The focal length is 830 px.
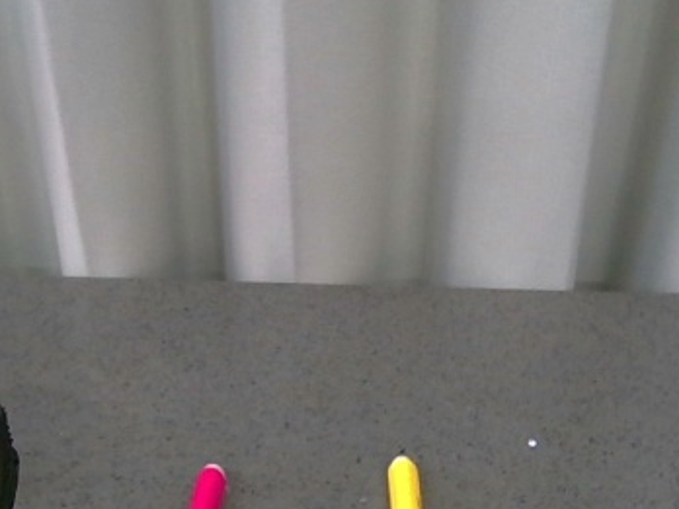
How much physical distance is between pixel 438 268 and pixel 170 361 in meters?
0.229

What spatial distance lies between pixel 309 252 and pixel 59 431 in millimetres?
229

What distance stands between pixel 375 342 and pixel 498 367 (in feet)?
0.275

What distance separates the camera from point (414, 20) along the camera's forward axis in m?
0.570

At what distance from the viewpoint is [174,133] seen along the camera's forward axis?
603 millimetres

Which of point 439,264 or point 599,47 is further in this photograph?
point 439,264

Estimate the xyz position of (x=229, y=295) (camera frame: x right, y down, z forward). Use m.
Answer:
(-0.084, 0.031, 0.625)

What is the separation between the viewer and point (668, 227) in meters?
0.635

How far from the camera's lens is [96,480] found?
0.453m

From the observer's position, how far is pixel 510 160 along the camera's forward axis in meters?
0.590

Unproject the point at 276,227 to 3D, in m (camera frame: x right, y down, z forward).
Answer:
(-0.048, -0.020, 0.615)

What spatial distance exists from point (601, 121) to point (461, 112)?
0.314 ft

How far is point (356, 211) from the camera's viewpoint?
0.626 m

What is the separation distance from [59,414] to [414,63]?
1.099 ft

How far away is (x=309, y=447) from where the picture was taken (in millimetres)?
480

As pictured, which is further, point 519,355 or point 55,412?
point 519,355

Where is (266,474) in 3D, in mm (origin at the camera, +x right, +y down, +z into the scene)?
(-41, 122, 460)

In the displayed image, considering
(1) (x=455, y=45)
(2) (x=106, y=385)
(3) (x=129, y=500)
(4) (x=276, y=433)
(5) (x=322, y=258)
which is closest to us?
(3) (x=129, y=500)

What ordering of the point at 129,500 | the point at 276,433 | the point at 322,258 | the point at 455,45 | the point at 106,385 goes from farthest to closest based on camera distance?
the point at 322,258
the point at 455,45
the point at 106,385
the point at 276,433
the point at 129,500

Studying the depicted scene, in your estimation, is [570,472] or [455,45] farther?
[455,45]

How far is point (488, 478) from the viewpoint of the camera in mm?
461

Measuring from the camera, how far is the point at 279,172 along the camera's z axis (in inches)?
23.13

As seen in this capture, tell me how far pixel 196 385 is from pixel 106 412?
5.9 cm
